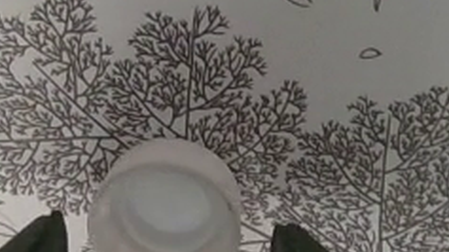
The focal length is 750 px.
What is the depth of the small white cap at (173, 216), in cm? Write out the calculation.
True size ≈ 3.2 cm
Opposite edges: (89, 216), (239, 216)
Size in pixels = 239 - 89 = 150 px
Depth = focal length × true size / size in pixels = 750 × 3.2 / 150 = 16.0 cm
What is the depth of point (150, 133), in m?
0.156
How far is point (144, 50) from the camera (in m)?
0.148
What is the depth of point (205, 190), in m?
0.158
